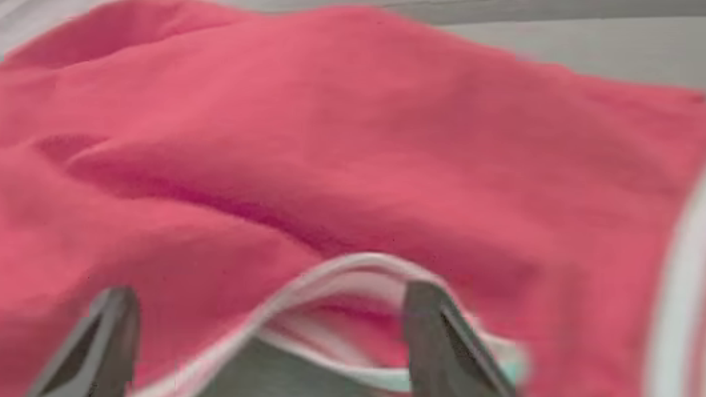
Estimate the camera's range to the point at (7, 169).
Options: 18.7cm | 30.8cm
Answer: 18.7cm
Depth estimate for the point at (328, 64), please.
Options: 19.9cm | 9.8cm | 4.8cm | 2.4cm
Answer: 19.9cm
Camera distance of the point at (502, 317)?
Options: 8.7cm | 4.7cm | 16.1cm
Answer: 16.1cm
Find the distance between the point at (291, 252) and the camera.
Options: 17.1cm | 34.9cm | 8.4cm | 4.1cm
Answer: 17.1cm
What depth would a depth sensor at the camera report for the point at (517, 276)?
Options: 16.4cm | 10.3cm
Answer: 16.4cm
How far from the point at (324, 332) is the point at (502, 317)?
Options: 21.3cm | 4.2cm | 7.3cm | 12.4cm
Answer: 4.2cm
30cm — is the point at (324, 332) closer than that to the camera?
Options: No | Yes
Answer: Yes
